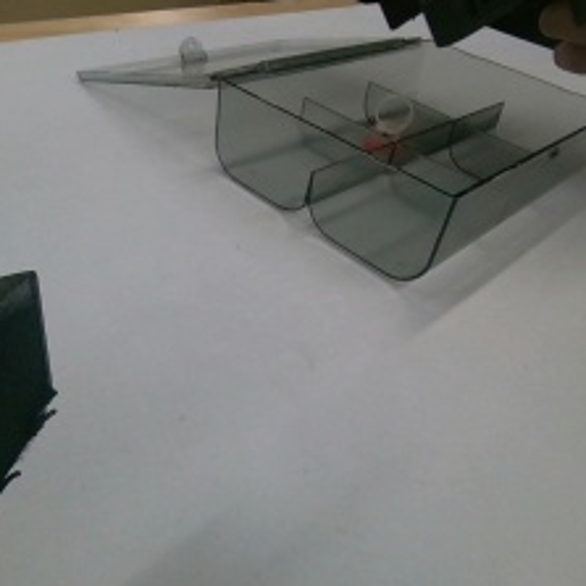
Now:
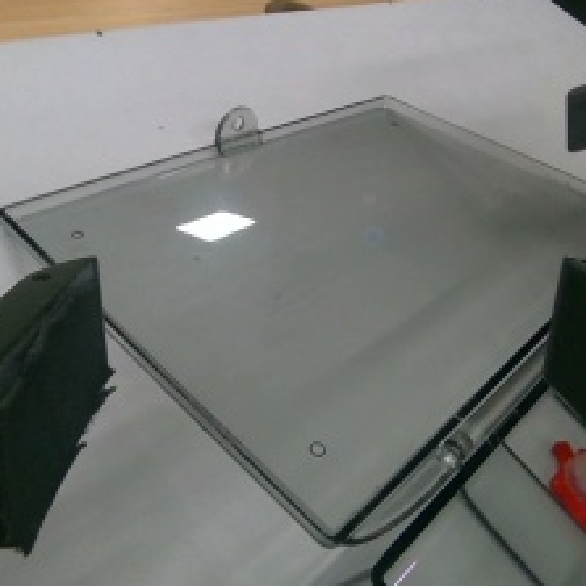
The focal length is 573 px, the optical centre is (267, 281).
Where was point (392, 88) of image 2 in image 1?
[292, 42]
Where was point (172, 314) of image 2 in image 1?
[161, 103]
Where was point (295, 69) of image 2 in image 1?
[230, 38]
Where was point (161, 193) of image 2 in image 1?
[154, 74]
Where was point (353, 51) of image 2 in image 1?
[268, 30]
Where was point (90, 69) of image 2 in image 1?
[113, 41]
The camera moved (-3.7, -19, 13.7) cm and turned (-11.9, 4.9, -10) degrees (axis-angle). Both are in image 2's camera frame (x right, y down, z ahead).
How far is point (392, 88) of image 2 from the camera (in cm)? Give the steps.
Same point in image 1: (292, 42)
Lens distortion: small
With the camera's turn undone = (292, 42) rotated by (11.9, -4.9, 10) degrees = (300, -107)
Parallax in y = -107 - 88 = -195 px
Pixels from centre = -107 - 281 = -388 px
Depth = (focal length × move down - pixels from centre × move ahead) / parallax = (573 × (-19) - (-388) × 13.7) / (-195) = (-10887 - (-5315.6)) / (-195) = -5571.4 / (-195) = 28.6 cm
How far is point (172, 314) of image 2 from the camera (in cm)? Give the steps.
Same point in image 1: (161, 103)
Lens distortion: small
With the camera's turn undone = (161, 103) rotated by (11.9, -4.9, 10) degrees = (144, -66)
Parallax in y = -66 - 314 = -380 px
Pixels from centre = -66 - 281 = -347 px
Depth = (focal length × move down - pixels from centre × move ahead) / parallax = (573 × (-19) - (-347) × 13.7) / (-380) = (-10887 - (-4753.9)) / (-380) = -6133.1 / (-380) = 16.1 cm
